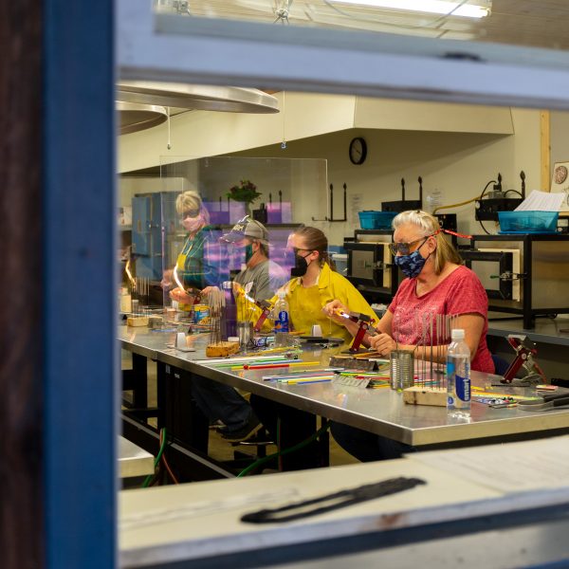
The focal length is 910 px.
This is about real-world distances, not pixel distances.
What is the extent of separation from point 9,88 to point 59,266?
0.19 m

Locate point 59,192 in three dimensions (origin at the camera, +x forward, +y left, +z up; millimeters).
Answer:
(906, 225, 91)

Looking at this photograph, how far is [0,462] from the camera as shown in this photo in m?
0.93

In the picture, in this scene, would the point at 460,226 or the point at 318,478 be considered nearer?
the point at 318,478

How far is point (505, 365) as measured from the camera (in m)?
3.93

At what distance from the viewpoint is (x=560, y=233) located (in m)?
5.36

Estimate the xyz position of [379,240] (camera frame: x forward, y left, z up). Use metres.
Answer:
(6.81, -0.72, 0.33)

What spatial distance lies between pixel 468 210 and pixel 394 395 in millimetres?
4248

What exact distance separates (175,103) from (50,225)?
3.33 m

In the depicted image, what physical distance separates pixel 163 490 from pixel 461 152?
6390mm

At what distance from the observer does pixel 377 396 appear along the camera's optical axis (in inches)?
124

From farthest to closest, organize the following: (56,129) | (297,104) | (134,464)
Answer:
(297,104) > (134,464) > (56,129)

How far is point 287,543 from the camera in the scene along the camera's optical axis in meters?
1.11

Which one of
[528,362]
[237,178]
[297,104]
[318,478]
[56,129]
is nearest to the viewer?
[56,129]

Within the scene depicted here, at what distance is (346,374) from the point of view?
12.0 feet

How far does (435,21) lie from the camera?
4633 mm

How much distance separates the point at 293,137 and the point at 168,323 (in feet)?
8.22

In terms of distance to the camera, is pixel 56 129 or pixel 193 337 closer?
pixel 56 129

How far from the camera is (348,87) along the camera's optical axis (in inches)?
41.0

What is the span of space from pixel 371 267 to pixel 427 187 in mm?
1352

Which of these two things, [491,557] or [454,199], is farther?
[454,199]

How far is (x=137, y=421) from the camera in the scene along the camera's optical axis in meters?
5.54

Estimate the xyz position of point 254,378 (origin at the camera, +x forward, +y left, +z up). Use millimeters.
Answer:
(3658, 121, -381)
